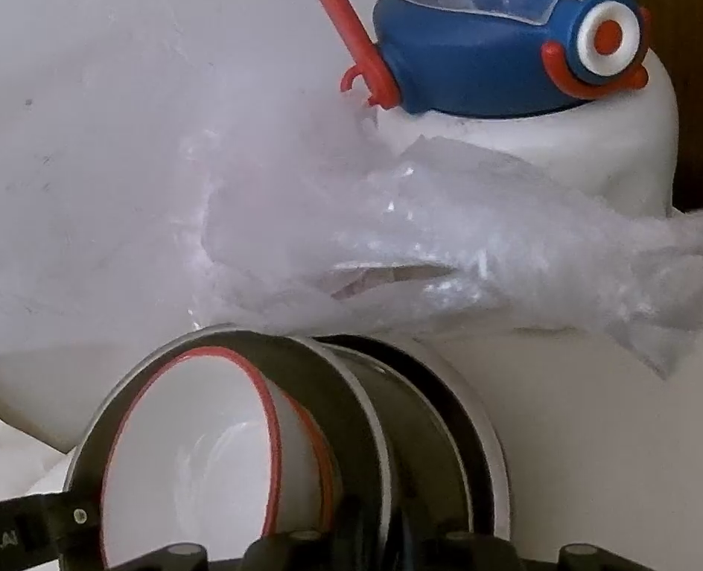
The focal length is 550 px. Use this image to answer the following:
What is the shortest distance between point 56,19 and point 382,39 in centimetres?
12.9

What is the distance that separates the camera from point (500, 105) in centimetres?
14.6

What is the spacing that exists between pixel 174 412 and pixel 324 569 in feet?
0.287

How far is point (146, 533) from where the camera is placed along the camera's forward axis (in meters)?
0.153

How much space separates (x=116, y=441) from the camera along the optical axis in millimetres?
161

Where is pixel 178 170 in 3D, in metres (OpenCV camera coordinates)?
(-0.078, -0.054, 0.240)

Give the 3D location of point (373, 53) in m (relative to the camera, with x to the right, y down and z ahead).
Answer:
(0.006, -0.072, 0.158)

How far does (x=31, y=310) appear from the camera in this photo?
0.234m

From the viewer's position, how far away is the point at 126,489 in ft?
0.517

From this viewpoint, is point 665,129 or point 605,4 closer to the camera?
point 605,4

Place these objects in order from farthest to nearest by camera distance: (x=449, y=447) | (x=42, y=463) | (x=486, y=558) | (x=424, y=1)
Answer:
(x=42, y=463)
(x=449, y=447)
(x=424, y=1)
(x=486, y=558)

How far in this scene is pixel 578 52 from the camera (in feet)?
0.409

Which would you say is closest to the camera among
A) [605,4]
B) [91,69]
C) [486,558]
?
[486,558]

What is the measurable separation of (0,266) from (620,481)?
26.9cm

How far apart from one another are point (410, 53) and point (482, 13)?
0.025 meters

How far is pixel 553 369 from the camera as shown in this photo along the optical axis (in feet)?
0.669

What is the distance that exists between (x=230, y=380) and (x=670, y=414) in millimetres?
153

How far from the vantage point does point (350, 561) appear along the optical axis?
9.2 centimetres

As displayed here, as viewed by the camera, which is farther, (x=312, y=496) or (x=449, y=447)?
(x=449, y=447)

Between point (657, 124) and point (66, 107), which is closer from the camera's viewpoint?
point (657, 124)

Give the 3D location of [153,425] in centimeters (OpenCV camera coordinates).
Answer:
(-6.3, 4.2, 16.2)

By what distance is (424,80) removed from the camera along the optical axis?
152 mm

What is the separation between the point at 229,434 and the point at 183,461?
19 mm
